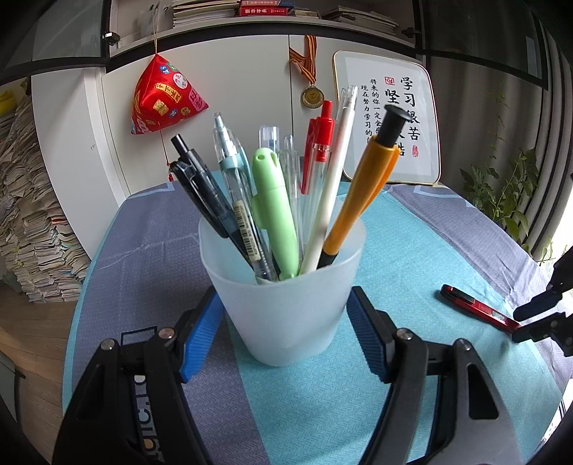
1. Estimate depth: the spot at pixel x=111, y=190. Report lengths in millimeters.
451
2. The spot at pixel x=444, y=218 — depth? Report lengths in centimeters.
25.1
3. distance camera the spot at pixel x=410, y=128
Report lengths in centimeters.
30.1
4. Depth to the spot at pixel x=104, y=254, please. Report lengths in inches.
8.4
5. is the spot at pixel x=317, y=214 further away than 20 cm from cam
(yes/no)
No.
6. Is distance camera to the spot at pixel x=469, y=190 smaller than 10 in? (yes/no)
No.
